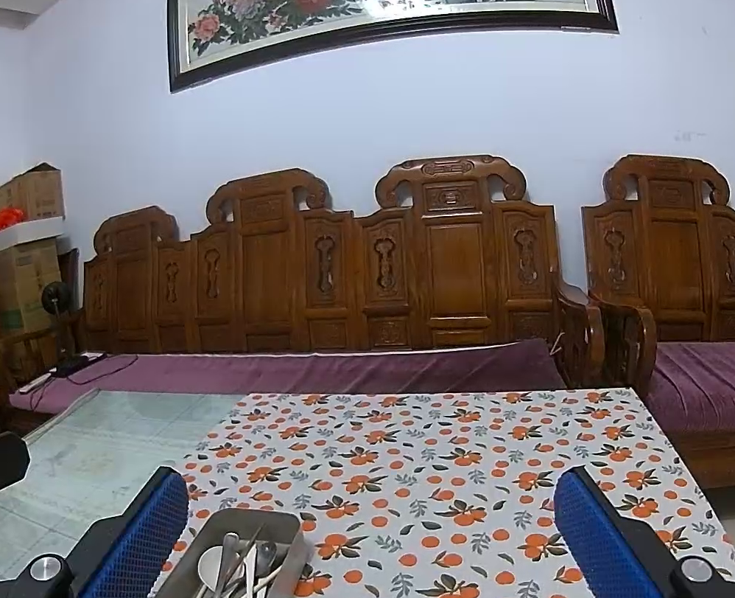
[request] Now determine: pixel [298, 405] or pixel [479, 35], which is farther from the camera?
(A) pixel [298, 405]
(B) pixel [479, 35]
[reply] (B)
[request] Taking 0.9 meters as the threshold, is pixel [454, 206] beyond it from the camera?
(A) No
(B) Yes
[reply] (B)
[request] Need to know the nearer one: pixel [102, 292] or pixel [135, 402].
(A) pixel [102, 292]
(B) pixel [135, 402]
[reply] (B)
